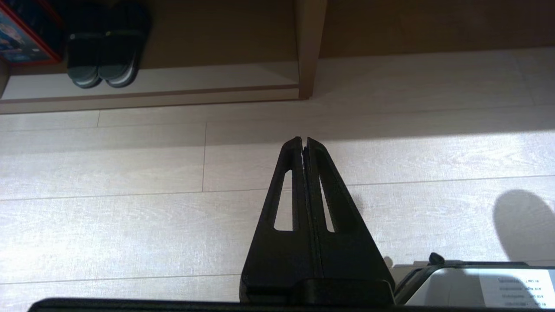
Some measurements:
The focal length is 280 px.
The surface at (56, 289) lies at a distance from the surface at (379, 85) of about 947mm.
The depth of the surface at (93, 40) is 742mm.
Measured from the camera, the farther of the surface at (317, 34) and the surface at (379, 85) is the surface at (379, 85).
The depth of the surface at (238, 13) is 790mm.
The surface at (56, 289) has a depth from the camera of 643mm.
